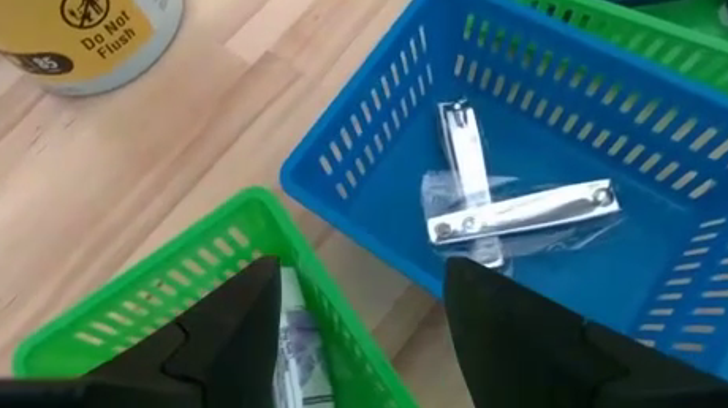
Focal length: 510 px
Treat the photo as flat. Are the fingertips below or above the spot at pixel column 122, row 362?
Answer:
above
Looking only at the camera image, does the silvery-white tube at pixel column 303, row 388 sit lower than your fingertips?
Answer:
yes
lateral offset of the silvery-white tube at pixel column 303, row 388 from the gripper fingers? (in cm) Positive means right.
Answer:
-1.6
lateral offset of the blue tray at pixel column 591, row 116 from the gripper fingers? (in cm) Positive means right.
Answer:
10.2
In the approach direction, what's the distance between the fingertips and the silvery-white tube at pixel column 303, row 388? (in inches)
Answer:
2.3
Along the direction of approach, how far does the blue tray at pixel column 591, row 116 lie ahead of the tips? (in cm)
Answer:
11.3
